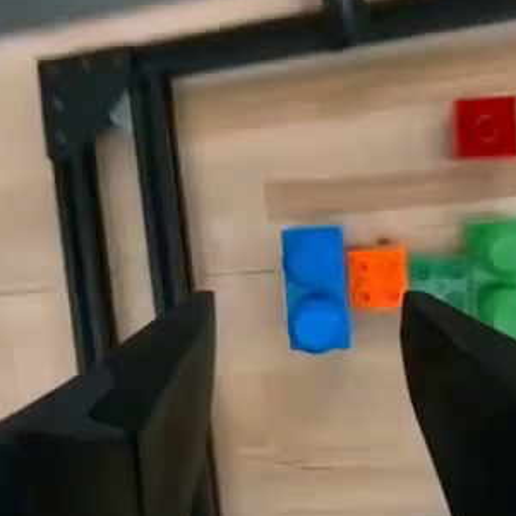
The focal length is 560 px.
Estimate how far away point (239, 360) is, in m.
0.34
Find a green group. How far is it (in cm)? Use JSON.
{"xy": [510, 266], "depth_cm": 27.8}
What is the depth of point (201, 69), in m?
0.34
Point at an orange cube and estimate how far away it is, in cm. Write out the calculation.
Location: (374, 276)
Edge pixels: (376, 247), (379, 309)
Size in pixels = sqrt((379 - 376)^2 + (309 - 247)^2) = 62 px
Real size: about 3.4 cm
Distance = focal length * real size / size in pixels = 560 * 3.4 / 62 = 30.7 cm
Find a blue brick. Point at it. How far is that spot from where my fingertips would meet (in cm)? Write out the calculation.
Where the fingertips would meet: at (315, 319), depth: about 11.0 cm
Blue brick: at (314, 287), depth: about 27.9 cm
Forward = object depth - fingertip depth = 27.9 - 11.0 = 16.9 cm
Right of the fingertips: about 1.5 cm
Down from the fingertips: about 1.3 cm
Total distance = sqrt(forward^2 + right^2 + down^2) = sqrt(16.9^2 + 1.5^2 + 1.3^2) = 17.0 cm
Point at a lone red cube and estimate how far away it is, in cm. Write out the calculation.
Location: (487, 127)
Edge pixels: (486, 96), (486, 158)
Size in pixels = 158 - 96 = 62 px
Real size: about 3.2 cm
Distance = focal length * real size / size in pixels = 560 * 3.2 / 62 = 28.9 cm
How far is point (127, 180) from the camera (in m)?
0.35
